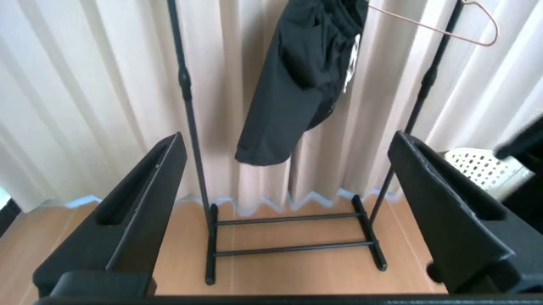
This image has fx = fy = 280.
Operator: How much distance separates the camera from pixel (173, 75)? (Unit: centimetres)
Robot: 100.4 cm.
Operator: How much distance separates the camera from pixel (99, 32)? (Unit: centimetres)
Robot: 90.3 cm.
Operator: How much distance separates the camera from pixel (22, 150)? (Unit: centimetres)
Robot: 120.4 cm.
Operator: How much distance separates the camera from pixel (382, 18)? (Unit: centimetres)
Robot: 95.8 cm.
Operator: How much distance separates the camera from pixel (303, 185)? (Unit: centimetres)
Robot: 141.9 cm.
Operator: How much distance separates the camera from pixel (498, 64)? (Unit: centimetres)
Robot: 104.8 cm.
